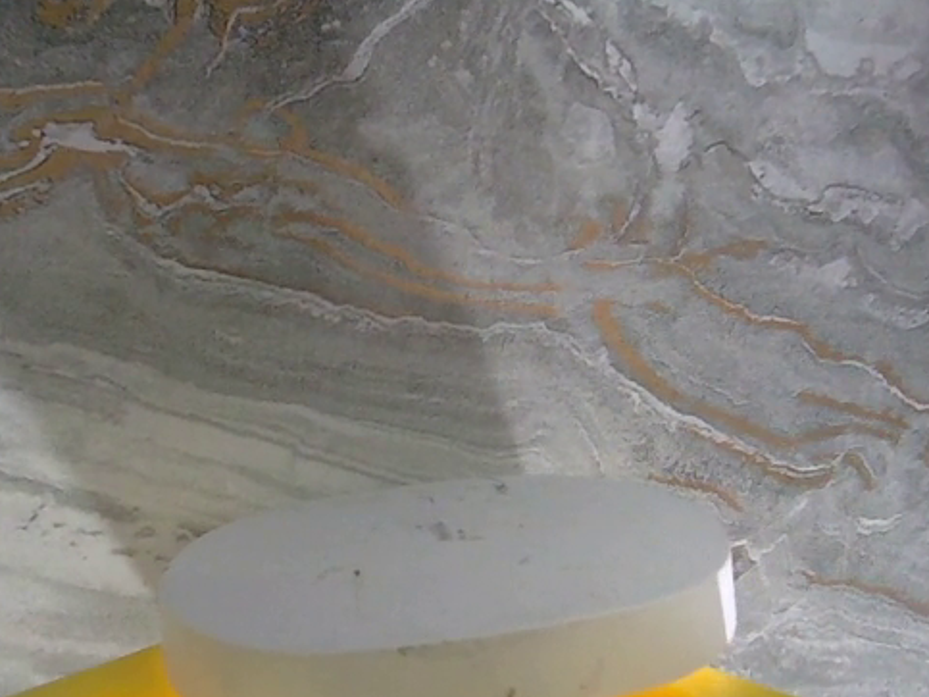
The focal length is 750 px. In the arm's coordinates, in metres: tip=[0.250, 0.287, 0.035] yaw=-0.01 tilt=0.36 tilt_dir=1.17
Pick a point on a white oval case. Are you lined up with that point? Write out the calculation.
White oval case: at (449, 601)
Going straight down, the gripper lands at: (361, 579)
Gap right in the image: about 0.002 m
Gap up in the image: about 0.017 m (measured parallel to the ground, though from here the point appears below the landing spot)
Image right, in the arm's axes = (cos(yaw), sin(yaw)) = (cos(-0.01), sin(-0.01)) = (1.000, -0.010)
Image up, in the arm's axes = (-sin(yaw), cos(yaw)) = (0.010, 1.000)
Move = gap right * image right + gap up * image up = 0.002 * (1.000, -0.010) + 0.017 * (0.010, 1.000) = (0.002, 0.017) m
Target = tip + move = (0.250, 0.287) + (0.002, 0.017) = (0.252, 0.304) m
Distance to move = sqrt(0.002^2 + 0.017^2) = 0.017 m
Lined up (within 0.02 m)? 0.017 < 0.02, so yes
